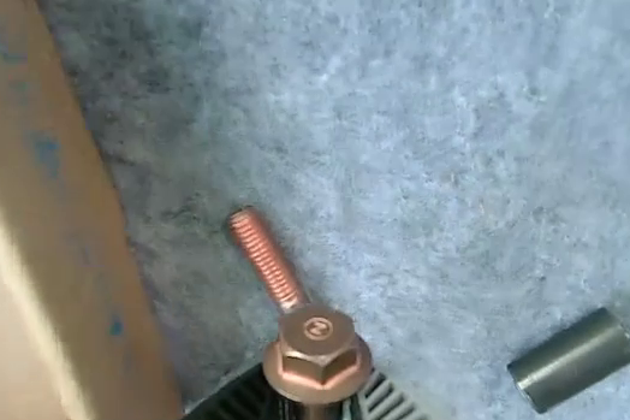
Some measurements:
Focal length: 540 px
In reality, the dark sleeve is 0.7 inches wide.
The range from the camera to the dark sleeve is 6.3 inches.
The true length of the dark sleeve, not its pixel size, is 1.3 inches.
